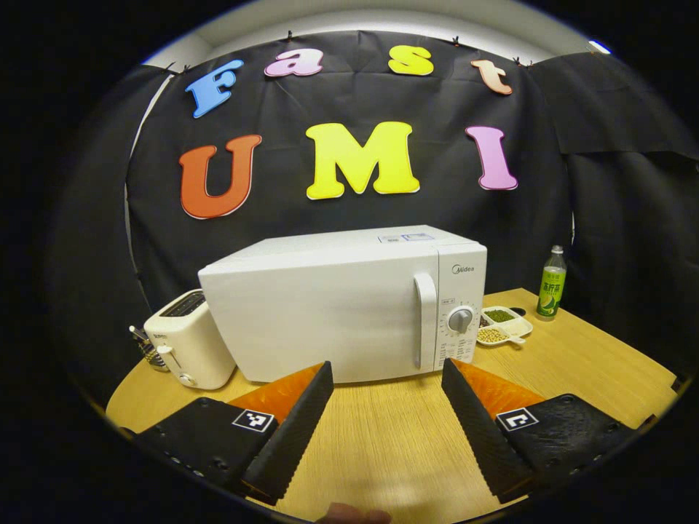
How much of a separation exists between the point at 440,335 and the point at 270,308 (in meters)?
0.235

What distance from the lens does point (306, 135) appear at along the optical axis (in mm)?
630

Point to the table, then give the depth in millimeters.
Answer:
(393, 437), 210 millimeters

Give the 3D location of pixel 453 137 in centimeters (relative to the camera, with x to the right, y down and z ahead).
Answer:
(33.1, -48.9, 63.2)

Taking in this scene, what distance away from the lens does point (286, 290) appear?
0.916ft

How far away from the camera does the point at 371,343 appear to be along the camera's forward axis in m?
0.301

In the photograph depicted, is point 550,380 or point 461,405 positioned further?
point 550,380

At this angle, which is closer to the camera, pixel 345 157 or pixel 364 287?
pixel 364 287

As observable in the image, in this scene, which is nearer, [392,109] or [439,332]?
[439,332]

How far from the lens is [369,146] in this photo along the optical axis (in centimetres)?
64.5

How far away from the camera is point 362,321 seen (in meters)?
0.289

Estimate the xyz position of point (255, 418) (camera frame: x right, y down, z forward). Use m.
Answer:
(-0.042, 0.071, 0.069)

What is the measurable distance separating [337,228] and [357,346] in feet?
1.487

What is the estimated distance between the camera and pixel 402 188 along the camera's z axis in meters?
0.666

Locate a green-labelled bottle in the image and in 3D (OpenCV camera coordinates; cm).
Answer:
(551, 282), at (45.3, 5.2, 37.9)

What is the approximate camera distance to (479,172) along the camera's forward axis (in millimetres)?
647

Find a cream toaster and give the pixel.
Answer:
(183, 340)

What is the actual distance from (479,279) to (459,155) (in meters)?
0.601

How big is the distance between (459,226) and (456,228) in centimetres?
1.2

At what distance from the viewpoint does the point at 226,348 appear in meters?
0.370
